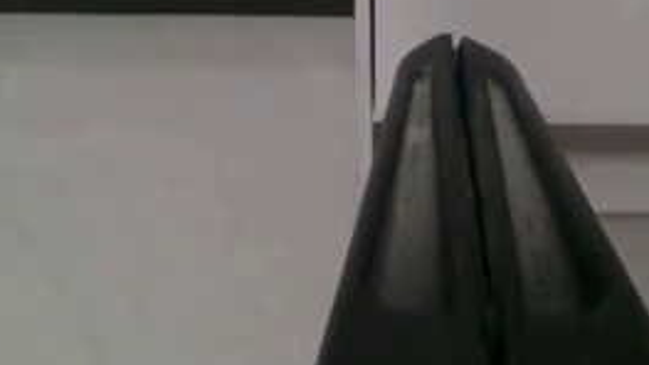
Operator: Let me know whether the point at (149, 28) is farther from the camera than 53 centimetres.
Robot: Yep
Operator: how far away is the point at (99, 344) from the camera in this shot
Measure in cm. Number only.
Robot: 58
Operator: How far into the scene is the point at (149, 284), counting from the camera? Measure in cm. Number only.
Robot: 61
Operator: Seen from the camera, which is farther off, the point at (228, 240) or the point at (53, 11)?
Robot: point at (53, 11)
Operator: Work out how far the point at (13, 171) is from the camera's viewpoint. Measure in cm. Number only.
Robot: 67
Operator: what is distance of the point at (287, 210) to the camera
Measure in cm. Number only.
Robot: 64
